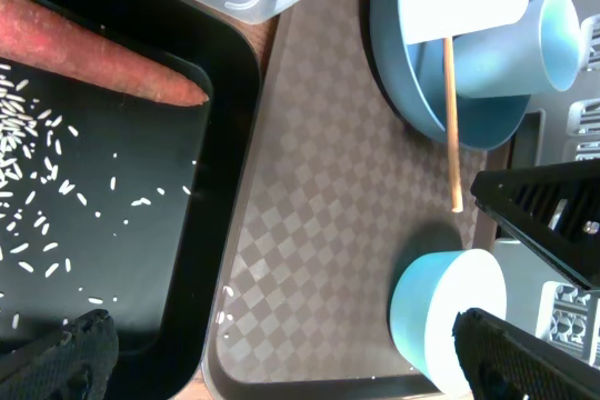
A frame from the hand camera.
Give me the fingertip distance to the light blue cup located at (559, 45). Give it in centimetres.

34.1cm.

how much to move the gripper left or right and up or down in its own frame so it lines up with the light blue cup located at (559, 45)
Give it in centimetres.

22.6cm right, 5.8cm up.

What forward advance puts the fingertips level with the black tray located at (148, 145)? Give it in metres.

0.114m.

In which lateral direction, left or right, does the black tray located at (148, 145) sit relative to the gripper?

Left.

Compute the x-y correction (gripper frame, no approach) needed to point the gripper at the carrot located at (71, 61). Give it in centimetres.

9.1cm left, 5.8cm up.

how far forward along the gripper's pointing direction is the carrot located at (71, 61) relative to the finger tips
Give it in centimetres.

9.4cm.

